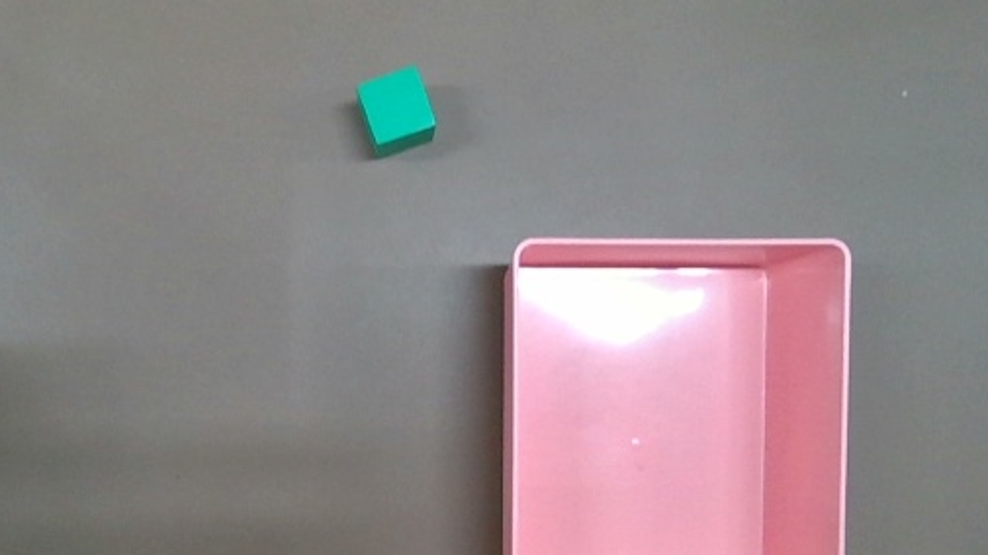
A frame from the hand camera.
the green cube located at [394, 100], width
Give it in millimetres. About 49 mm.
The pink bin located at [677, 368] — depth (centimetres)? About 63.1 cm.
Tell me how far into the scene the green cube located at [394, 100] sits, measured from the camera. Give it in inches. About 22.7 in.
